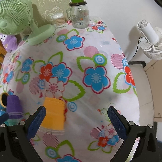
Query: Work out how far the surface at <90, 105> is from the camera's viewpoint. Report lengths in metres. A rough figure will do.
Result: Around 0.20 m
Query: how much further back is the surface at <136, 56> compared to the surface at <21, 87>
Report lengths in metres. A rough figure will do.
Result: Around 0.59 m
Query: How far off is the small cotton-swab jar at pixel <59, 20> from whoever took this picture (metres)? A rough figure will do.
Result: Around 0.30 m
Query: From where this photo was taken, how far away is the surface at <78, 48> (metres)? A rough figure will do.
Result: Around 0.27 m
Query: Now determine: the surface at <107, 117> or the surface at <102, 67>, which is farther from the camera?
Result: The surface at <102, 67>
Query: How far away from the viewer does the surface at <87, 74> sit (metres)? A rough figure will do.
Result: Around 0.23 m
